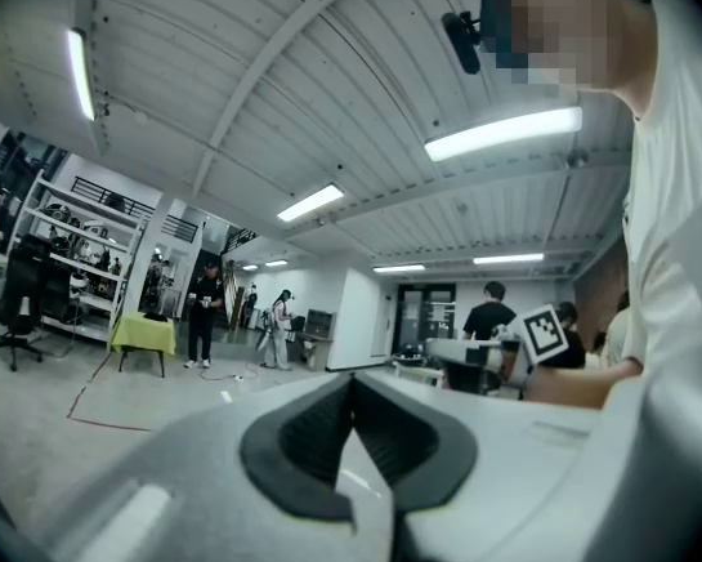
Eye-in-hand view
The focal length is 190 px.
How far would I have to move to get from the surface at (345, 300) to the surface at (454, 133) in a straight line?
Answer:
3.79 metres.
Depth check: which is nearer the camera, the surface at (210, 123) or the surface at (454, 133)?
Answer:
The surface at (454, 133).
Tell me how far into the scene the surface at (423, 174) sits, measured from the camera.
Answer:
2.15 metres.
